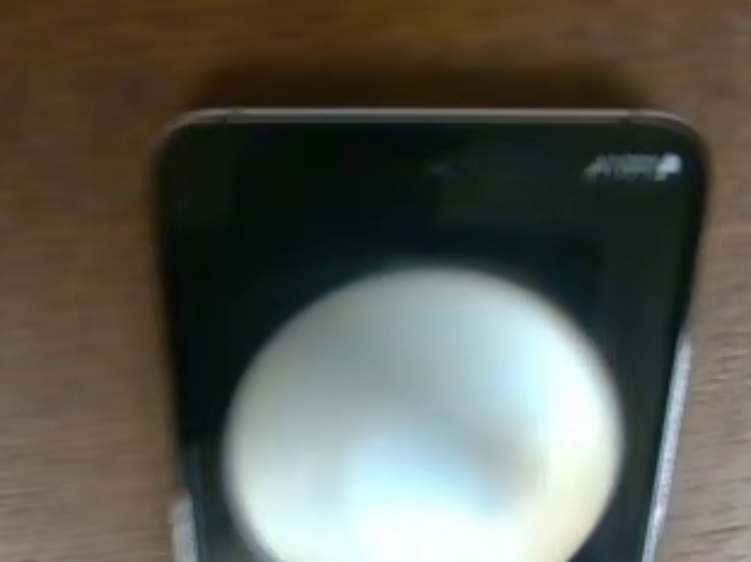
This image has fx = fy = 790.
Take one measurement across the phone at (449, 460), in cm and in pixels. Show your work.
Physical size: about 7.6 cm
Opposite edges: (179, 460), (670, 460)
Size in the image = 670 - 179 = 491 px
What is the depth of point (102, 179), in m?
0.107
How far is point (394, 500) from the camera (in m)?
0.116
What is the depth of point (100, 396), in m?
0.118
